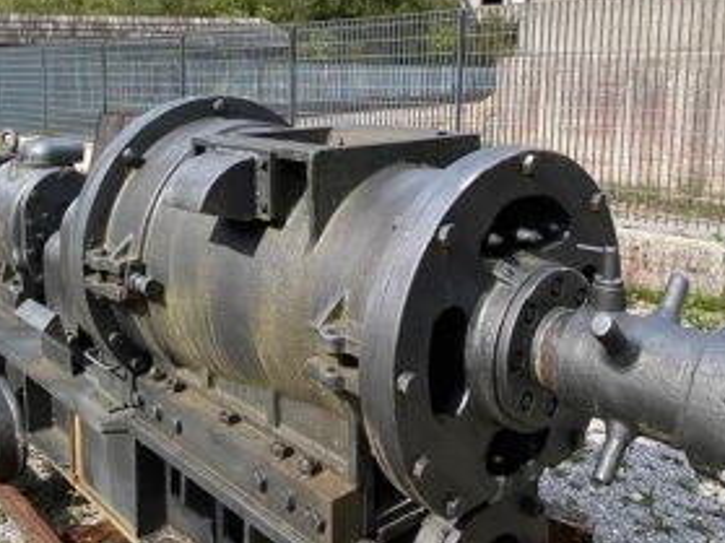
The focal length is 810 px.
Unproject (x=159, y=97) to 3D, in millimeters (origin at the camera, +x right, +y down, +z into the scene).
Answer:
(-3764, -3232, 14397)

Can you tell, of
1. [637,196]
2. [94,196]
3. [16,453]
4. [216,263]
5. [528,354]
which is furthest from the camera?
[637,196]

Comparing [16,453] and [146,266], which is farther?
[16,453]

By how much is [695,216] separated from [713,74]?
1618 millimetres

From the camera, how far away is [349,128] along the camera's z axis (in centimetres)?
262

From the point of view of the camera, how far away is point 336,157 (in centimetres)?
203

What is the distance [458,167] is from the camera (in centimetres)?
190

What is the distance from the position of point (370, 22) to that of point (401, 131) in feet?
25.5

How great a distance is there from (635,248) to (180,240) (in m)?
6.23

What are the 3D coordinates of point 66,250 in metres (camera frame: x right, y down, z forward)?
(-1.06, -0.07, 2.77)

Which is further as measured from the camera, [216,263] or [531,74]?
[531,74]

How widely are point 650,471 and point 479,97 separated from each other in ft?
19.0

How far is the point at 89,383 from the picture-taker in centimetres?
309

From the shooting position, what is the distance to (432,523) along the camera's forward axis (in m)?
2.22

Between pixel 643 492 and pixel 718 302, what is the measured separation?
11.5ft

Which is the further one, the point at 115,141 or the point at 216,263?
the point at 115,141

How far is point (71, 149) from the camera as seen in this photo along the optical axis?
3892 millimetres

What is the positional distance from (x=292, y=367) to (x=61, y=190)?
212cm

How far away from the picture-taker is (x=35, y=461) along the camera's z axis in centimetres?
429

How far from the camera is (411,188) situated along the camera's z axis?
6.65 ft

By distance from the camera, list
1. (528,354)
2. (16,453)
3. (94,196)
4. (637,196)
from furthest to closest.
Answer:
(637,196) → (16,453) → (94,196) → (528,354)

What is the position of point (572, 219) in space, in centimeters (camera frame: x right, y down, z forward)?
(54, -14, 218)

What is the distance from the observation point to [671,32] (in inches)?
361
